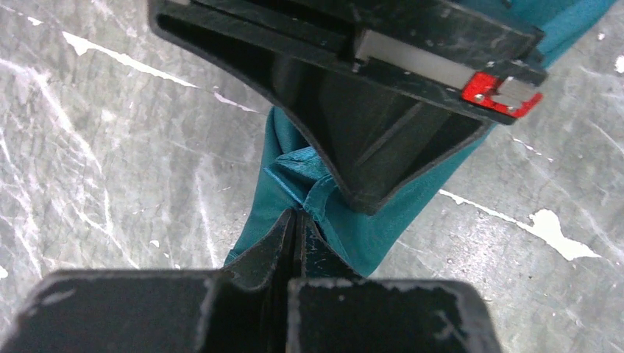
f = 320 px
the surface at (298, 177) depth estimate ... 16 centimeters
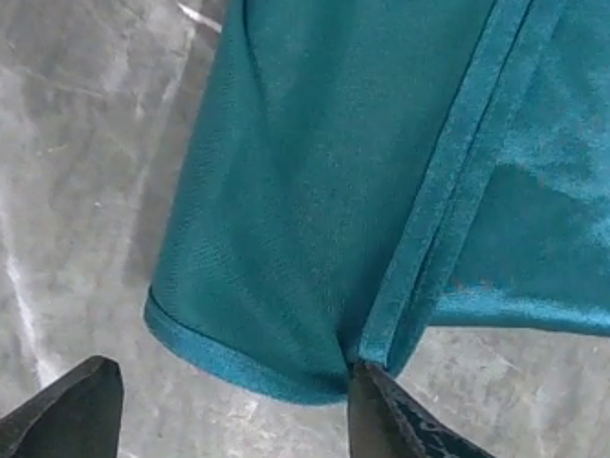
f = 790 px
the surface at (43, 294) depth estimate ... 22 centimeters
